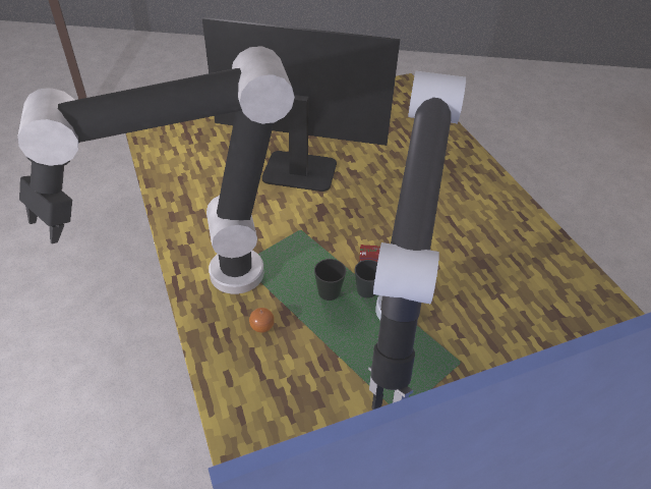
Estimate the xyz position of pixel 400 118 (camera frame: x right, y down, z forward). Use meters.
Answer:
(0.271, -0.456, 2.116)

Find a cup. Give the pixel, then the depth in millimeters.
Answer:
[330, 273], 1517 millimeters

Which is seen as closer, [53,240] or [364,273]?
[53,240]

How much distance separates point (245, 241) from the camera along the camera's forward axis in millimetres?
1400

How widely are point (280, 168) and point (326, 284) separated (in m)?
0.567

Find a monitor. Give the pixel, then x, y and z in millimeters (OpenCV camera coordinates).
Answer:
(323,88), at (-4, -442, 1649)

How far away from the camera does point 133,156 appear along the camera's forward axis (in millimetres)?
1912

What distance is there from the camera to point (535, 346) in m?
1.422

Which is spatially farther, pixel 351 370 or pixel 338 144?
pixel 338 144

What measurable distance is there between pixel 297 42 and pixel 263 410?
95.2cm

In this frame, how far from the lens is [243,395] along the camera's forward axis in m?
1.305

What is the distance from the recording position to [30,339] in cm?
212.7

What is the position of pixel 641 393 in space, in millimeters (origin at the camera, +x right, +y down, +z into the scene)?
(516, 243, 952)

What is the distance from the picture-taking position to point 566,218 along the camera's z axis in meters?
2.681

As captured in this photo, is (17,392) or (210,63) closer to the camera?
(210,63)

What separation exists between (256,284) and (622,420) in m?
0.883

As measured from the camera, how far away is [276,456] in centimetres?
62.5

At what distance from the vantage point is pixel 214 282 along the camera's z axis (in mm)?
1510

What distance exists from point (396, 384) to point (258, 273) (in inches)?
25.24
